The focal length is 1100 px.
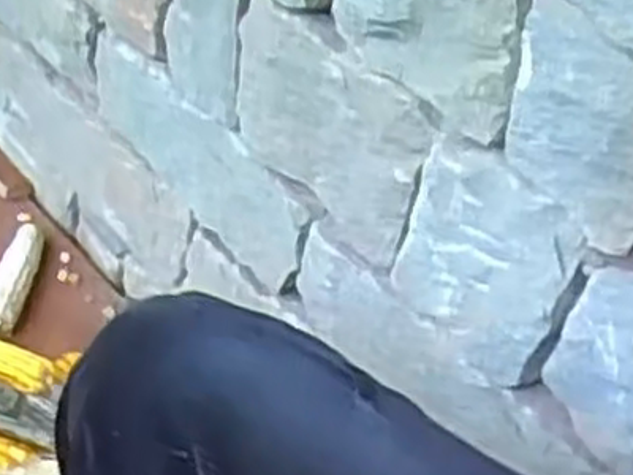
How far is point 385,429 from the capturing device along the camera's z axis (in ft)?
1.33

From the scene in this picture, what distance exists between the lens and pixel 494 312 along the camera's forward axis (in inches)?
27.61

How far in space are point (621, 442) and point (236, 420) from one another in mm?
358

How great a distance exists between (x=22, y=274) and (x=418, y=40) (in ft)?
1.84

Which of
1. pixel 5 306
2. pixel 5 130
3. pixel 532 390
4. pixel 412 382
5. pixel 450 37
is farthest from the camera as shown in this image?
pixel 5 130

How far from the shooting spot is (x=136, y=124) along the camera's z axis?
38.36 inches

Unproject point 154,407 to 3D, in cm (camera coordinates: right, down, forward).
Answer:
(-6.0, 6.3, 40.1)

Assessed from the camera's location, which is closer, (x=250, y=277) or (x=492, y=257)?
(x=492, y=257)

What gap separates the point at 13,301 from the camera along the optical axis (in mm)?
1045

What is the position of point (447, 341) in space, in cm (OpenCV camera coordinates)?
(8.7, 7.0, 74.9)

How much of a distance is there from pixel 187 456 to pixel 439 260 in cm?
36.5

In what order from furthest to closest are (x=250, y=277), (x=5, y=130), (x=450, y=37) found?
(x=5, y=130) → (x=250, y=277) → (x=450, y=37)

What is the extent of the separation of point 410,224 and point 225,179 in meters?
0.21

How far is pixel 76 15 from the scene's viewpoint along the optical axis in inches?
37.77

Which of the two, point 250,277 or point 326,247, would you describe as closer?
point 326,247

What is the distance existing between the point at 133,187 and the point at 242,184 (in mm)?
198

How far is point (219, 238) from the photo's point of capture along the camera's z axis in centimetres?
93.8

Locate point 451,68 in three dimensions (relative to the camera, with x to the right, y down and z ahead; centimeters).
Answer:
(7.8, -9.7, 64.8)

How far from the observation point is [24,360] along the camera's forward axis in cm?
85.0

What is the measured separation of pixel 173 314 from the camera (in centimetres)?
43.9

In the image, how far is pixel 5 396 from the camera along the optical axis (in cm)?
79.2

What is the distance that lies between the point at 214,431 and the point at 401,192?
0.36 m

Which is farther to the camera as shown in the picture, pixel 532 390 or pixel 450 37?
pixel 532 390
